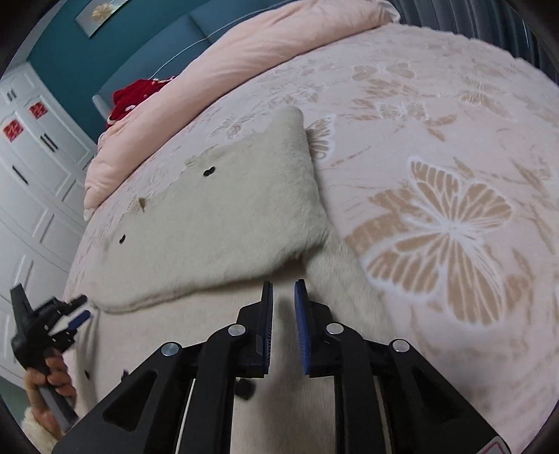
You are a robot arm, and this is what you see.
From where the picture was taken, pixel (421, 229) is about 0.124 m away.
From where the picture was taken, pixel (271, 262) is about 0.134 m away.
From where the picture was taken, pixel (184, 371) is about 0.062 m away.
From where the picture was taken, pixel (255, 76) is about 0.609 m away.
From where the picture was taken, pixel (327, 253) is about 0.128 m away.
